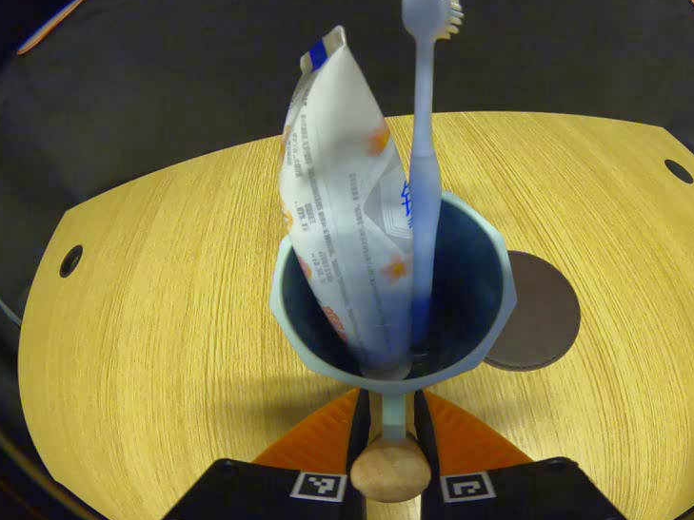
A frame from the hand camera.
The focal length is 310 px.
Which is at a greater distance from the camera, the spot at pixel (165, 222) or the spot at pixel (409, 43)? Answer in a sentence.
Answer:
Comparing the spot at pixel (165, 222) with the spot at pixel (409, 43), the object at greater depth is the spot at pixel (165, 222).
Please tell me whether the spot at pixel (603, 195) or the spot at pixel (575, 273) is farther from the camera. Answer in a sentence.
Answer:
Between the spot at pixel (603, 195) and the spot at pixel (575, 273), the object deeper in the scene is the spot at pixel (603, 195).
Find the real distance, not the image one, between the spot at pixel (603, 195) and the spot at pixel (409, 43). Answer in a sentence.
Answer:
The direct distance between the spot at pixel (603, 195) and the spot at pixel (409, 43) works out to 288 mm.
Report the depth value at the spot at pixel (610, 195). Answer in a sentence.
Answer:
Measured from the camera, the spot at pixel (610, 195) is 254 mm away.
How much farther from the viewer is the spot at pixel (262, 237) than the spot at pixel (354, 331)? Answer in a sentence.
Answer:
From the viewpoint, the spot at pixel (262, 237) is farther than the spot at pixel (354, 331) by approximately 194 mm.
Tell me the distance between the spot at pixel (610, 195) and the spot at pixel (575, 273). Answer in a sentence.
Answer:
As the crow flies, the spot at pixel (610, 195) to the spot at pixel (575, 273) is 155 mm.
